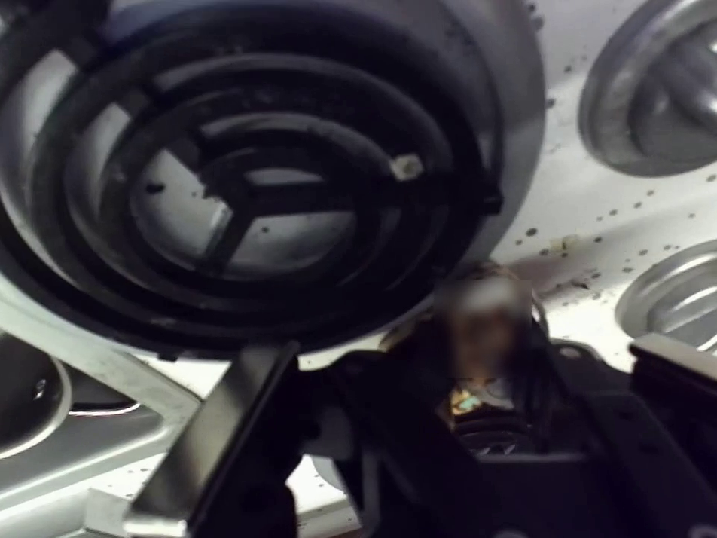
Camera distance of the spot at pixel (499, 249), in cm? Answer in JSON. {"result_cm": 15.3}
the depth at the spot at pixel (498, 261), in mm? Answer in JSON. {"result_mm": 157}
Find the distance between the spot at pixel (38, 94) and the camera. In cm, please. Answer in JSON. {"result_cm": 10.2}
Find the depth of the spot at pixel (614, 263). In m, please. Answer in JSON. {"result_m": 0.165}
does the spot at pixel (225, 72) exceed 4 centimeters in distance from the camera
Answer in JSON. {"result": true}
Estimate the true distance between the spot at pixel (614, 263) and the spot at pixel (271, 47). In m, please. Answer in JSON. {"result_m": 0.122}
